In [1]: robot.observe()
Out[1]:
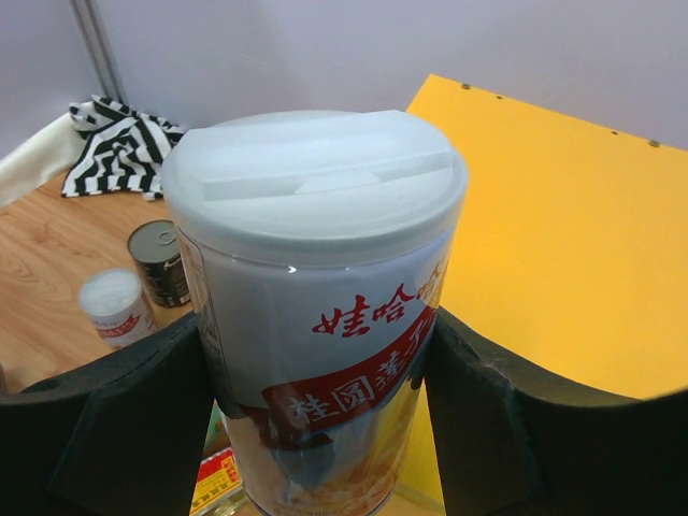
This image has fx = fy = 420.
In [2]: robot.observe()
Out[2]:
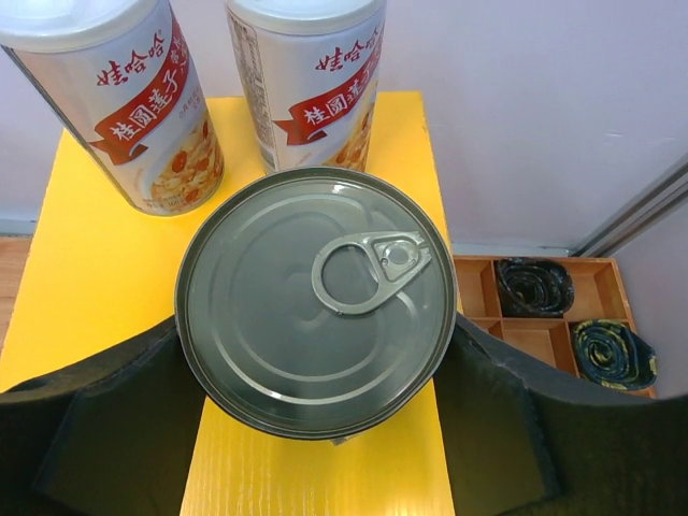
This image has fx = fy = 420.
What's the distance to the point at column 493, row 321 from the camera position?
The point at column 493, row 321 sits about 21.1 in away.

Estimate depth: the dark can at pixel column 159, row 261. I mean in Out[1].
Maybe 20.7 in.

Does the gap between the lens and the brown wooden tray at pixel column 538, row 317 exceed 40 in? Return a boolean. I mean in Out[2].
false

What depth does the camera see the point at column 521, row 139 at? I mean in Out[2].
Roughly 17.0 in from the viewpoint.

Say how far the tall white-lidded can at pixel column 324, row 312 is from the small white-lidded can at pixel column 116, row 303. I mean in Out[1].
~18.1 in

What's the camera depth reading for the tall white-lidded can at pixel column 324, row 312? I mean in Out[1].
I'd say 3.2 in.

